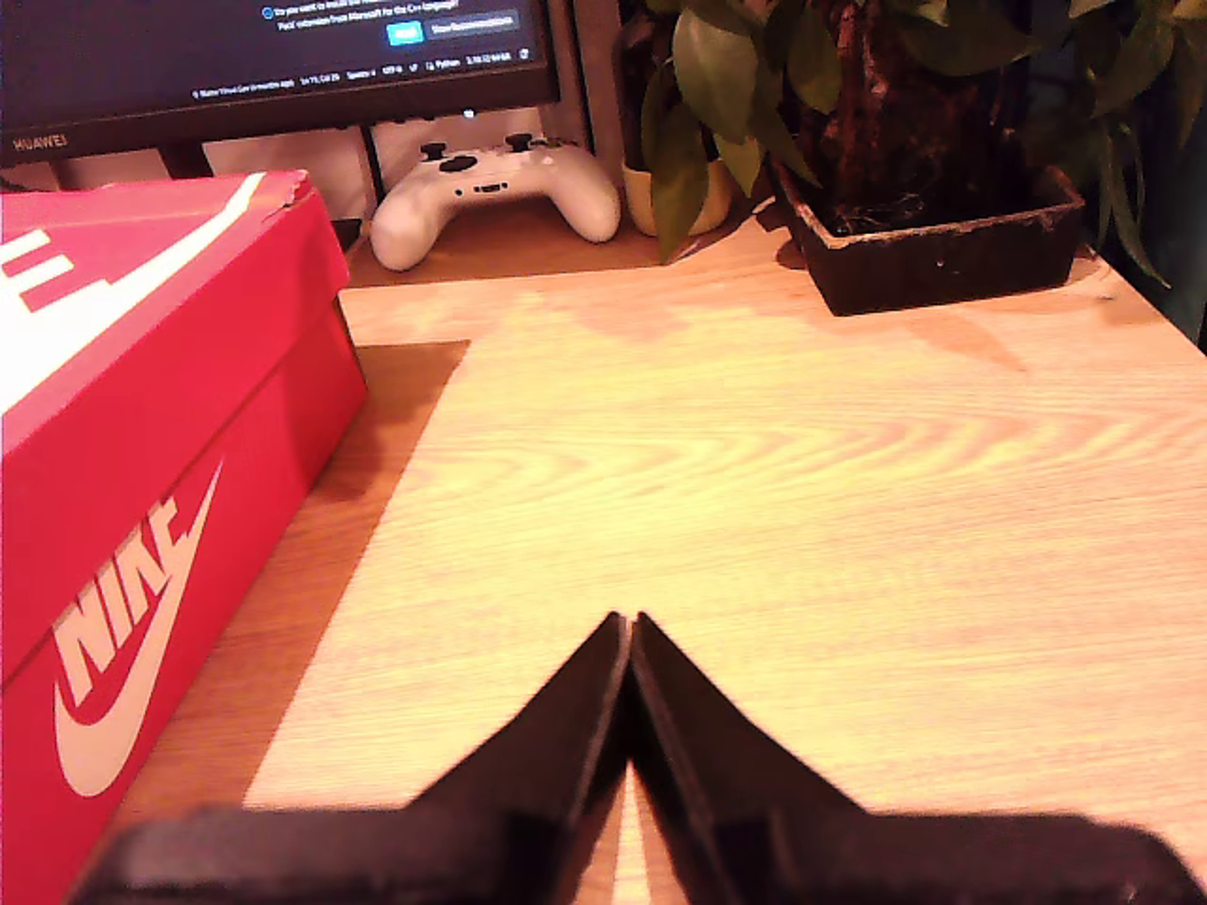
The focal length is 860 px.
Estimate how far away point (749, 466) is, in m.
0.348
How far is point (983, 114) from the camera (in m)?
0.454
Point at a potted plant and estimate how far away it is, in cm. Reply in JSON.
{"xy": [928, 112], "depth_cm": 44.7}
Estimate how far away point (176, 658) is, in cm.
28.1
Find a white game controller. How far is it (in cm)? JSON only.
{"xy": [530, 168], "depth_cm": 54.4}
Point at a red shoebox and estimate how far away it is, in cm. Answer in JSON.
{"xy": [181, 385], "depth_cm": 28.0}
